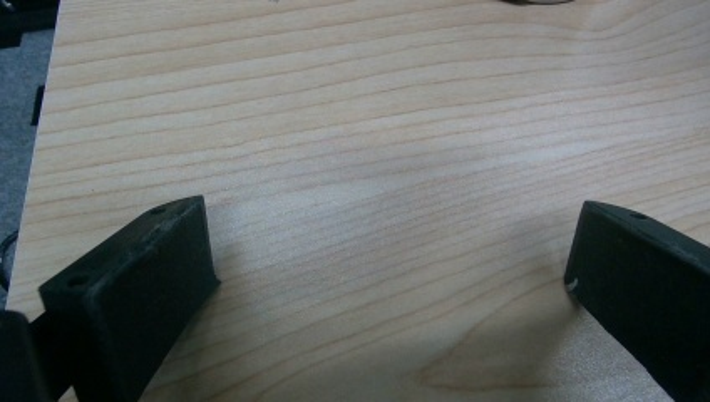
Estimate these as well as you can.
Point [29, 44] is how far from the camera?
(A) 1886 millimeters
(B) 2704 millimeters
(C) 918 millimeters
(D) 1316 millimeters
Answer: C
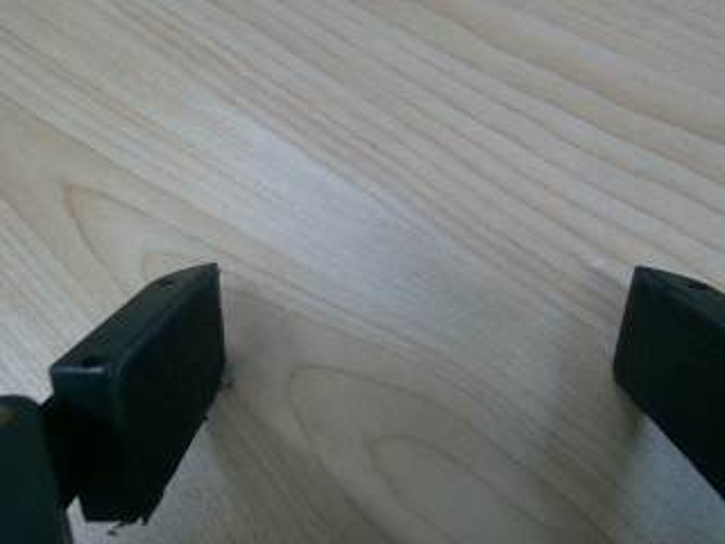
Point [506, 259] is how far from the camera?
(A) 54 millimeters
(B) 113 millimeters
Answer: B
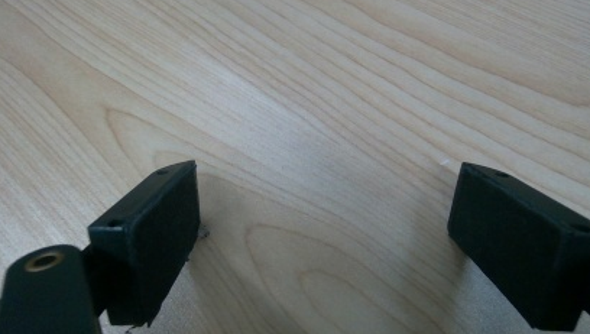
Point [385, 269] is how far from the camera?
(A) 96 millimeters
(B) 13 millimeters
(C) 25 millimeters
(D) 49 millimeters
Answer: A
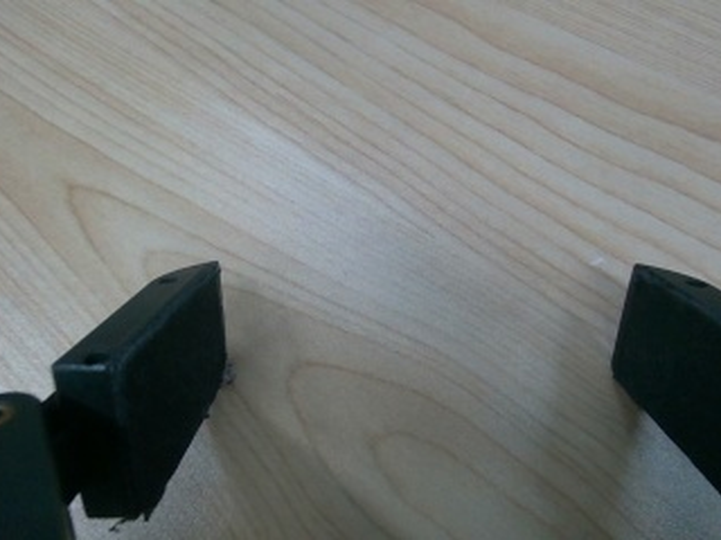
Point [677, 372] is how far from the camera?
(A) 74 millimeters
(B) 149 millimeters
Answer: A
